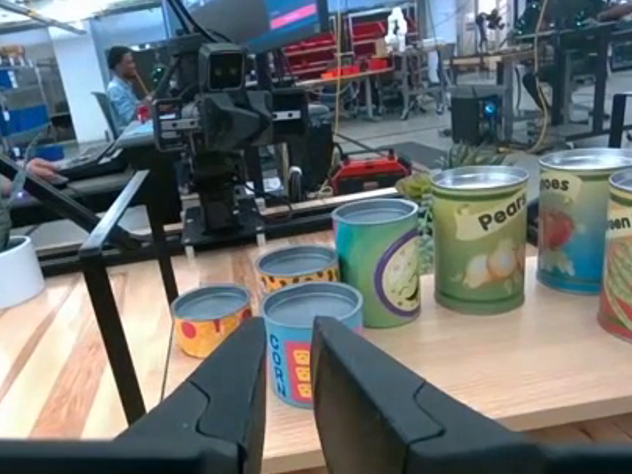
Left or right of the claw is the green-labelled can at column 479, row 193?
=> right
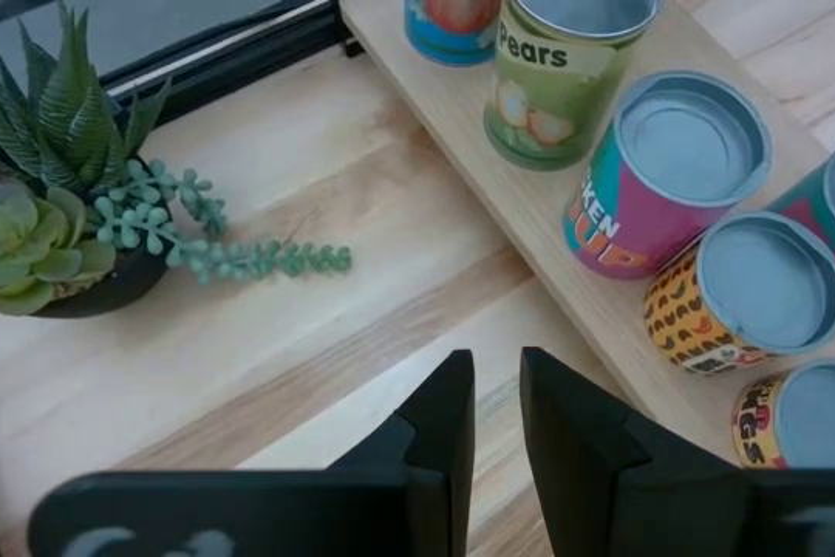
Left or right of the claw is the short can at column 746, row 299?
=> right
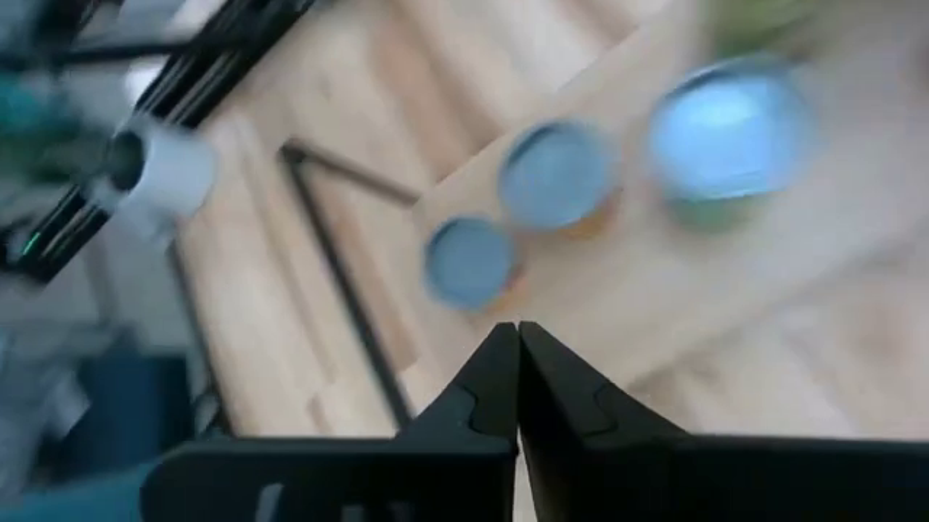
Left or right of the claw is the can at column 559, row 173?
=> right
